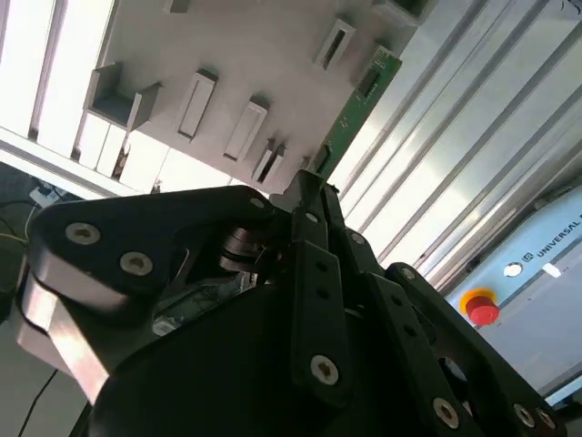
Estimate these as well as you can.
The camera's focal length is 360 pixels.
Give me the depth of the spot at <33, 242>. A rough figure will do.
around 3 in
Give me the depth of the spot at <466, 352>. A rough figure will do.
around 4 in
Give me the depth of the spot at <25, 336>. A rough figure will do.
around 3 in
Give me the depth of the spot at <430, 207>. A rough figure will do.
around 14 in
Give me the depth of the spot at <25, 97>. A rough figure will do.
around 12 in
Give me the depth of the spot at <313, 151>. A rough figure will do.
around 13 in
